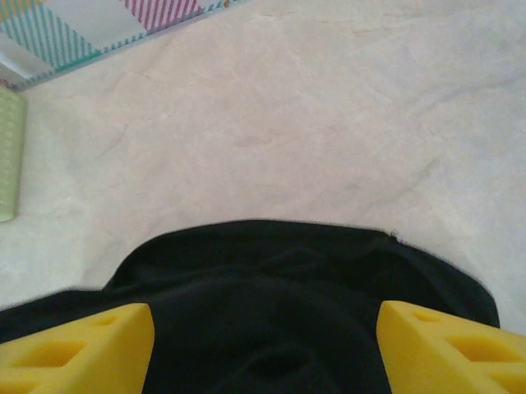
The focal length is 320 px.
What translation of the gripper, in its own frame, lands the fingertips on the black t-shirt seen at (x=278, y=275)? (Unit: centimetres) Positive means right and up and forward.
1.4, -10.8, 15.0
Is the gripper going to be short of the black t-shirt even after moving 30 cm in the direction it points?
no
